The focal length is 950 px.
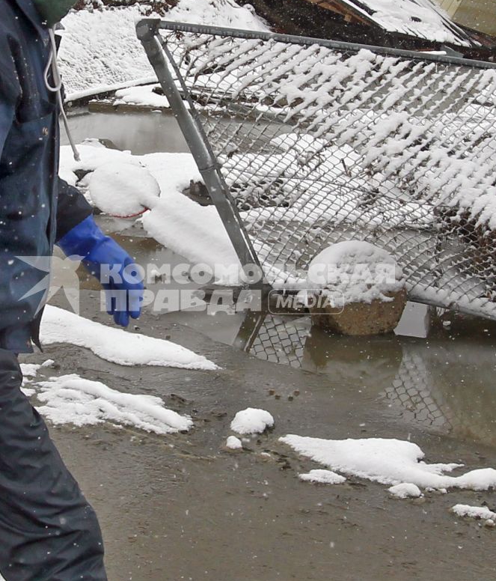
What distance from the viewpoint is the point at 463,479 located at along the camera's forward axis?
317 cm

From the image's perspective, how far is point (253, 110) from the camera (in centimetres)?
439

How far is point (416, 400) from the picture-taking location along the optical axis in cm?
396

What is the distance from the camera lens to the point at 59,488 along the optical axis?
5.74 ft

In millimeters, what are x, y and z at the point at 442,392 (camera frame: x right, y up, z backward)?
(817, -430, -4063)

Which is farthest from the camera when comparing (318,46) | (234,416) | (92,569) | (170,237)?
(170,237)

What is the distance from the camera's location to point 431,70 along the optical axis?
4.30m

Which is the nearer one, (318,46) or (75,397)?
(75,397)

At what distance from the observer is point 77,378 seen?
3.78 m

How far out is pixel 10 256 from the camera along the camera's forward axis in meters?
1.74

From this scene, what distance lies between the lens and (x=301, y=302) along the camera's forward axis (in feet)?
15.9

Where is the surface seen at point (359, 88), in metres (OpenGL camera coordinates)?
(0.50, 0.91, -4.34)

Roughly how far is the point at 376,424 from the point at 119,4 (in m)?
12.3

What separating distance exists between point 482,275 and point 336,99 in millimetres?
1091

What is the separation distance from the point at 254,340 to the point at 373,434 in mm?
1095

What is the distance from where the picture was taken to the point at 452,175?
14.6ft

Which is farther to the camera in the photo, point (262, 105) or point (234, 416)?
point (262, 105)

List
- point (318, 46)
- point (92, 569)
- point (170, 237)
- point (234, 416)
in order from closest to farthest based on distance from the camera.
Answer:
1. point (92, 569)
2. point (234, 416)
3. point (318, 46)
4. point (170, 237)

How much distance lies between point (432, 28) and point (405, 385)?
15.7m

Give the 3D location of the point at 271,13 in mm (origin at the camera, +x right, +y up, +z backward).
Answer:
(437, 5273, -18184)

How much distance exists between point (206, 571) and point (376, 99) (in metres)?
2.52

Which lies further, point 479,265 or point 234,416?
point 479,265

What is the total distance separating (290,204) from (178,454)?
1.92 m
